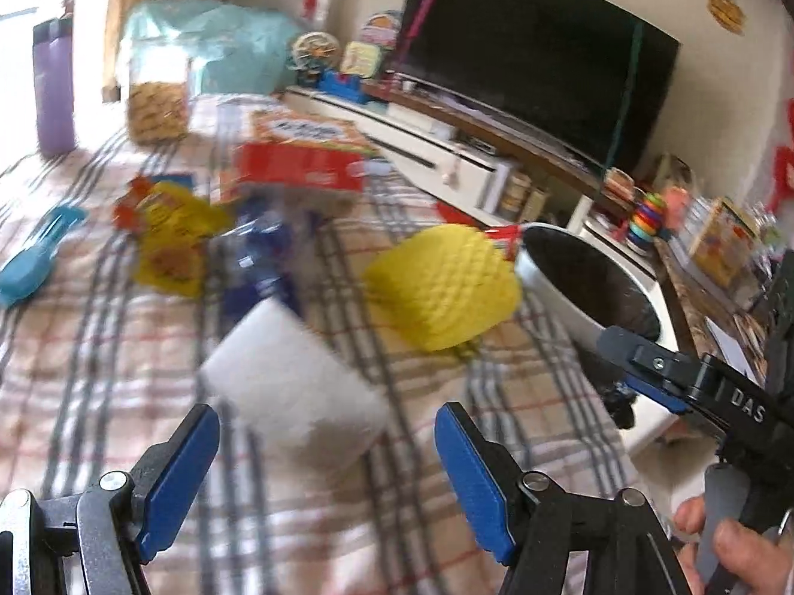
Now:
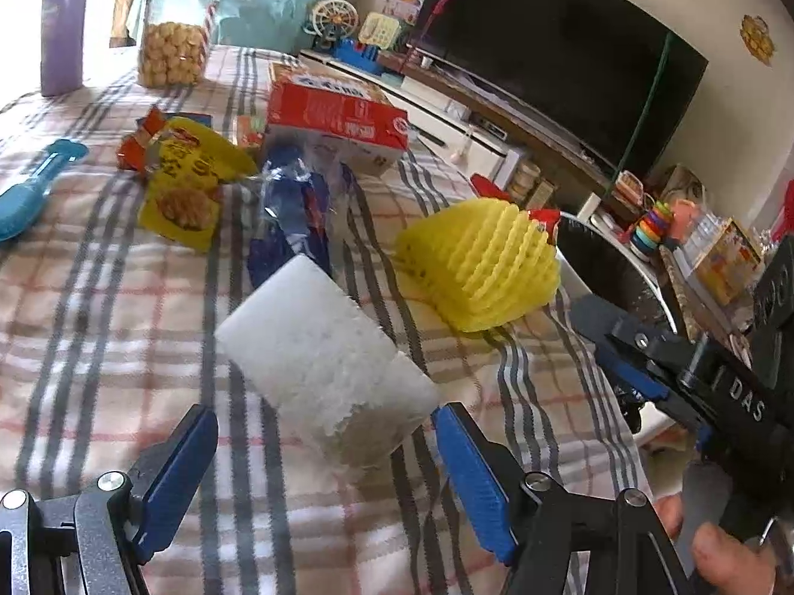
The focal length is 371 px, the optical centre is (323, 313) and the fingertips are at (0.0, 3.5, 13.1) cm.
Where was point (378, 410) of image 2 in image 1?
[330, 425]
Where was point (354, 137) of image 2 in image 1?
[315, 186]
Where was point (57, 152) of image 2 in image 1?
[59, 215]
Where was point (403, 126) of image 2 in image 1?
[359, 169]
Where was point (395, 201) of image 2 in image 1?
[365, 236]
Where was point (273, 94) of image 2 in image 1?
[241, 155]
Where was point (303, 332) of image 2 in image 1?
[271, 363]
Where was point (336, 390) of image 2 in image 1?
[296, 410]
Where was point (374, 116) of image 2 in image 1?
[333, 163]
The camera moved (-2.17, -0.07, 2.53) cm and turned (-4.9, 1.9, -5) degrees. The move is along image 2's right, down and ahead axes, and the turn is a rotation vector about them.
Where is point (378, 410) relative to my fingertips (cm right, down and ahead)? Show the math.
In image 1: (330, 425)
Lens distortion: small
Corrected for the turn = (330, 425) rotated by (4.9, -1.9, 5) degrees = (309, 391)
Shift in x = 309 - 378 = -69 px
Pixels from centre = 309 - 323 = -14 px
Depth = (focal length × move right - pixels from centre × move ahead) / shift = (371 × (-2.17) - (-14) × 2.53) / (-69) = (-805.07 - (-35.42)) / (-69) = -769.65 / (-69) = 11.2 cm
Right of the camera = (x - centre x) × depth / focal length = (378 - 323) × 11.2 / 371 = 1.7 cm
Down from the camera = (y - centre y) × depth / focal length = (410 - 313) × 11.2 / 371 = 2.9 cm
Offset = (right, down, depth) - fingertips = (1.7, 2.9, 11.2) - (0.0, 3.5, 13.1) = (1.7, -0.6, -1.9) cm
Between the fingers? yes
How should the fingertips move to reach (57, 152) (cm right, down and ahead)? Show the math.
In image 1: (59, 215)
Lens distortion: too large to triangulate
Depth by eye ≈ 19.2 cm
Right of the camera ≈ -18.6 cm
Down from the camera ≈ -11.3 cm
Offset = (right, down, depth) - fingertips = (-18.6, -11.3, 19.2) - (0.0, 3.5, 13.1) = (-18.6, -14.8, 6.1) cm
Between the fingers? no
